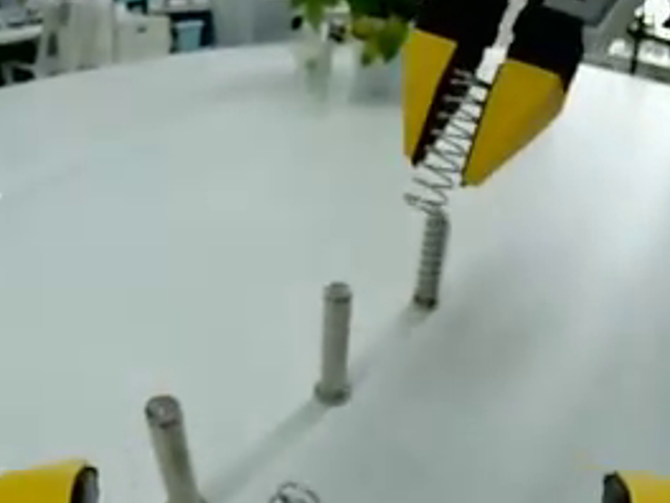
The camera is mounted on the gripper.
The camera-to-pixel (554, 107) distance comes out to 16.5cm.
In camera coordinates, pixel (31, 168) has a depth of 50.0cm.
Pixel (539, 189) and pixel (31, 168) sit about 52.5cm from each other.
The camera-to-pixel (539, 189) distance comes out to 50.5cm.
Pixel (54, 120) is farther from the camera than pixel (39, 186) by 21.9cm.
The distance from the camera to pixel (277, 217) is 41.5cm.
